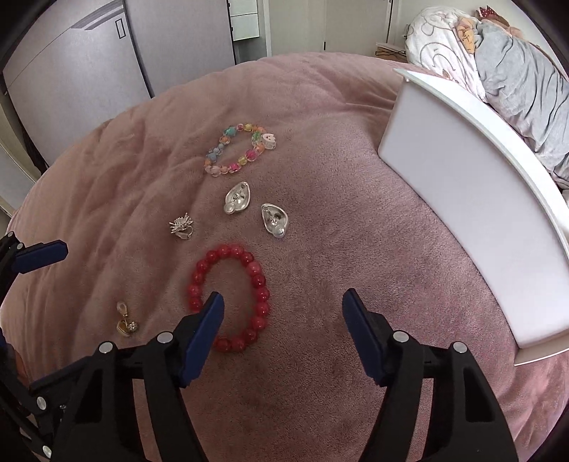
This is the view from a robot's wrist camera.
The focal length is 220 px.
distant one of point (x=329, y=219), point (x=408, y=402):
point (x=329, y=219)
point (x=443, y=94) camera range (millimetres):
103
depth to point (x=368, y=69) (millimetres):
296
